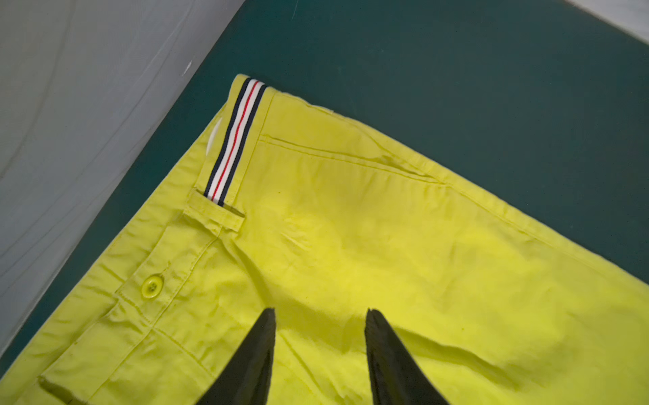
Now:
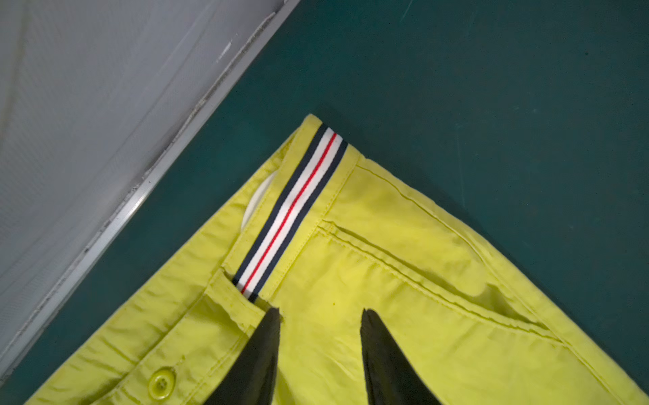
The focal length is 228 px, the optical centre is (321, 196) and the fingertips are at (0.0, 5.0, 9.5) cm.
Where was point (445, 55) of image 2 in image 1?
[320, 30]
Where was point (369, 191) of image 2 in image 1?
[285, 107]
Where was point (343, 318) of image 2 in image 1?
[288, 203]
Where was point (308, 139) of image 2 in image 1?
[239, 87]
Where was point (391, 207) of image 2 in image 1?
[302, 115]
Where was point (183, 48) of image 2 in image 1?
[157, 62]
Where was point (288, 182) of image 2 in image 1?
[231, 115]
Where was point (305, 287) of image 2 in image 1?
[256, 184]
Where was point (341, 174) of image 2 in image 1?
[265, 100]
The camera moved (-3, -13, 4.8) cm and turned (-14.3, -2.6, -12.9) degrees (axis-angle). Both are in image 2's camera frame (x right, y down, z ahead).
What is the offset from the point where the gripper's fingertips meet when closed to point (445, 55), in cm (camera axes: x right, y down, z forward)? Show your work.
Same point in image 1: (320, 30)
Lens distortion: small, but non-square pixels can throw off triangulation
Depth by eye: about 14.4 cm
Right of the camera: about 7.9 cm
Down from the camera: about -8.4 cm
Offset = (right, down, depth) - fingertips = (7.9, -8.4, 14.4) - (0.0, 5.0, 9.5) = (7.9, -13.4, 4.9) cm
Would closing now pinch that exact spot? no
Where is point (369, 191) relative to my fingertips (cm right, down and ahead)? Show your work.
Same point in image 1: (285, 107)
Lens distortion: small
Corrected for the turn = (285, 107) rotated by (14.3, 2.6, 12.9) degrees = (322, 28)
Shift in y = 28 - 191 = -163 px
Pixels from centre = 28 - 196 = -168 px
Depth = (focal length * move down - pixels from centre * move ahead) / shift = (228 * (-13) - (-168) * 4.8) / (-163) = (-2964 - (-806.4)) / (-163) = -2157.6 / (-163) = 13.2 cm
Right of the camera = (x - centre x) * depth / focal length = (369 - 321) * 13.2 / 228 = 2.8 cm
Down from the camera = (y - centre y) * depth / focal length = (191 - 196) * 13.2 / 228 = -0.3 cm
Offset = (right, down, depth) - fingertips = (2.8, -0.3, 13.2) - (0.0, 5.0, 9.5) = (2.8, -5.3, 3.7) cm
Would closing now pinch that exact spot? no
